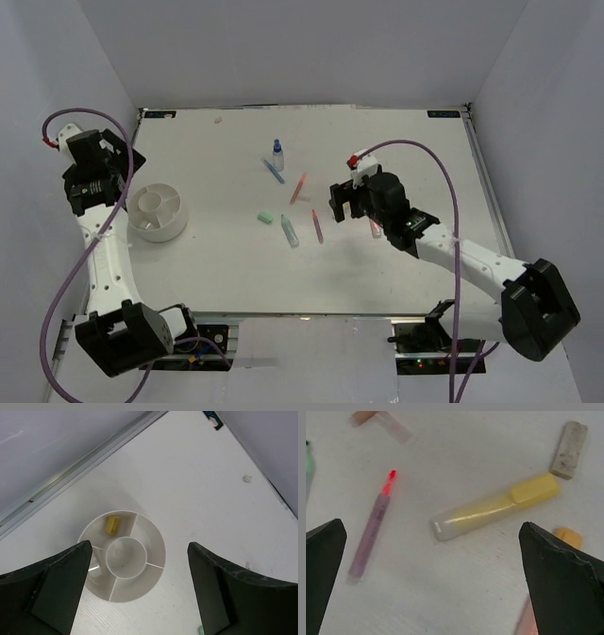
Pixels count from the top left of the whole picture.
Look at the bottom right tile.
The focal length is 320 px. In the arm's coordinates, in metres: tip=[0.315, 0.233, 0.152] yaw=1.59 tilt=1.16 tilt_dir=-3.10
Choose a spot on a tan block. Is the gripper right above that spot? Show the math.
Tan block: pixel (568, 448)
Spot straight below the gripper: (442, 554)
Error right in the image: about 0.117 m
Error up in the image: about 0.097 m
Image right, in the arm's axes = (cos(yaw), sin(yaw)) = (cos(1.59), sin(1.59)) = (-0.019, 1.000)
Image up, in the arm's axes = (-sin(yaw), cos(yaw)) = (-1.000, -0.019)
Move = error right * image right + error up * image up = 0.117 * (-0.019, 1.000) + 0.097 * (-1.000, -0.019) = (-0.099, 0.115) m
New position = tip + move = (0.315, 0.233) + (-0.099, 0.115) = (0.216, 0.348) m
Distance to move = sqrt((-0.099)^2 + 0.115^2) = 0.152 m
Lined up (within 0.02 m)? 0.152 >= 0.02, so no
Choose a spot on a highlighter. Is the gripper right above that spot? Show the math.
Highlighter: pixel (497, 507)
Spot straight below the gripper: (442, 554)
Error right in the image: about 0.048 m
Error up in the image: about 0.040 m
Image right, in the arm's axes = (cos(yaw), sin(yaw)) = (cos(1.59), sin(1.59)) = (-0.019, 1.000)
Image up, in the arm's axes = (-sin(yaw), cos(yaw)) = (-1.000, -0.019)
Move = error right * image right + error up * image up = 0.048 * (-0.019, 1.000) + 0.040 * (-1.000, -0.019) = (-0.041, 0.047) m
New position = tip + move = (0.315, 0.233) + (-0.041, 0.047) = (0.274, 0.280) m
Distance to move = sqrt((-0.041)^2 + 0.047^2) = 0.062 m
Lined up (within 0.02 m)? 0.062 >= 0.02, so no
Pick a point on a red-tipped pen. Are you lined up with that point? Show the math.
Red-tipped pen: pixel (372, 526)
Spot straight below the gripper: (442, 554)
Error right in the image: about -0.063 m
Error up in the image: about 0.023 m
Image right, in the arm's axes = (cos(yaw), sin(yaw)) = (cos(1.59), sin(1.59)) = (-0.019, 1.000)
Image up, in the arm's axes = (-sin(yaw), cos(yaw)) = (-1.000, -0.019)
Move = error right * image right + error up * image up = -0.063 * (-0.019, 1.000) + 0.023 * (-1.000, -0.019) = (-0.022, -0.063) m
New position = tip + move = (0.315, 0.233) + (-0.022, -0.063) = (0.293, 0.170) m
Distance to move = sqrt((-0.022)^2 + (-0.063)^2) = 0.067 m
Lined up (within 0.02 m)? 0.067 >= 0.02, so no
